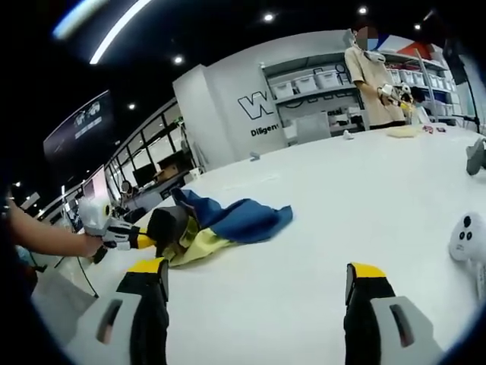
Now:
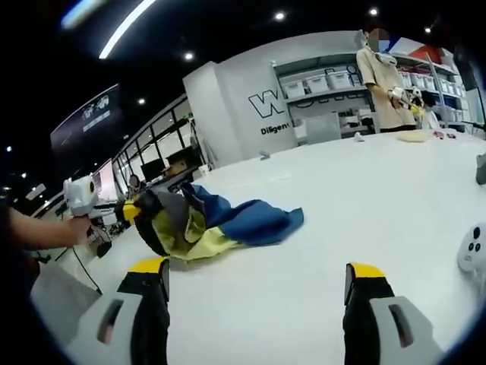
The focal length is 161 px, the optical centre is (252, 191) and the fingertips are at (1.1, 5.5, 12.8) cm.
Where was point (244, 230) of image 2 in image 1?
[235, 229]
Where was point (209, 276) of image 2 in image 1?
[203, 275]
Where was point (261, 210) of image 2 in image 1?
[251, 209]
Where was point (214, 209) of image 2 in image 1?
[205, 211]
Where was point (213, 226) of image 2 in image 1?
[205, 228]
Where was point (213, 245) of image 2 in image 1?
[205, 245]
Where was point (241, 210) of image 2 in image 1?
[232, 210]
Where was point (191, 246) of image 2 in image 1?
[185, 250]
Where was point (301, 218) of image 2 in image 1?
[289, 215]
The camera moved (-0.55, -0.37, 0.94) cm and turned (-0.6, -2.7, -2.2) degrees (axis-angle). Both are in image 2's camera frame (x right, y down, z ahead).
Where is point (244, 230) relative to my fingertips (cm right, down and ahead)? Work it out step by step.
In image 1: (235, 229)
Lens distortion: small
With the camera's turn undone = (235, 229) rotated by (0.6, 2.7, 2.2) degrees = (241, 227)
Shift in x = 241 - 244 = -3 px, too small to triangulate
Depth ~ 27.0 cm
Right of the camera ~ -1.4 cm
Down from the camera ~ 6.8 cm
Offset = (right, down, depth) - fingertips = (-1.4, 6.8, 27.0) - (1.1, 5.5, 12.8) = (-2.5, 1.3, 14.2) cm
Between the fingers? no
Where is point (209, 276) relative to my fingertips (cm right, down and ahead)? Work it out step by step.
In image 1: (203, 275)
Lens distortion: too large to triangulate
Depth ~ 23.1 cm
Right of the camera ~ -7.1 cm
Down from the camera ~ 14.0 cm
Offset = (right, down, depth) - fingertips = (-7.1, 14.0, 23.1) - (1.1, 5.5, 12.8) = (-8.2, 8.5, 10.3) cm
Between the fingers? no
